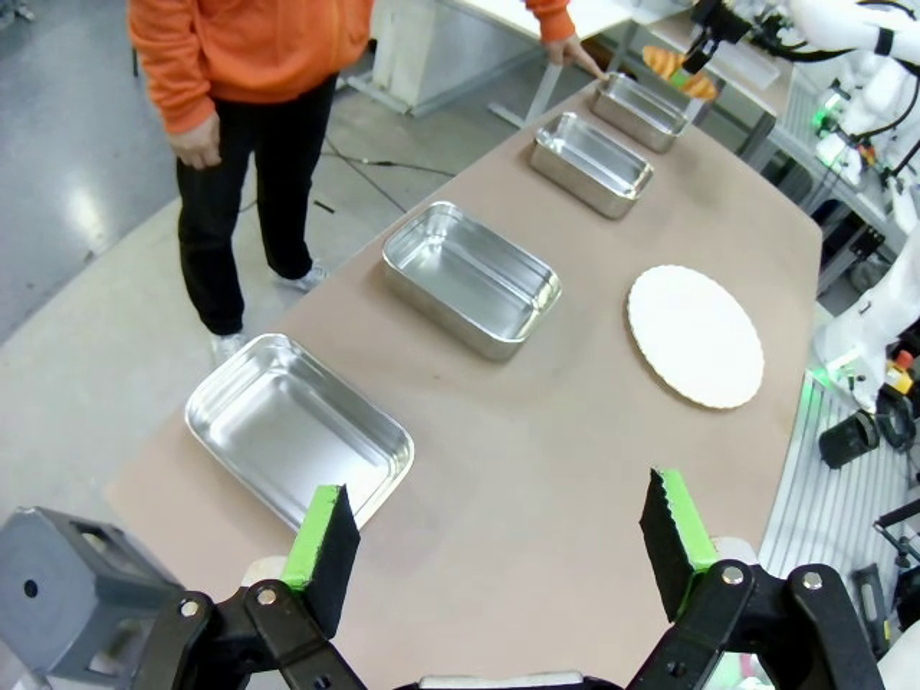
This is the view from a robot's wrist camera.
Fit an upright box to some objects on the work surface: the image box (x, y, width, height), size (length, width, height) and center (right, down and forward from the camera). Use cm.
- rectangular metal tray: [185, 335, 229, 194], [18.6, 12.3, 4.9], [-14.4, 8.5, 44.7] cm
- rectangular metal tray: [382, 203, 179, 158], [18.5, 13.4, 5.2], [0.6, -7.0, 58.1] cm

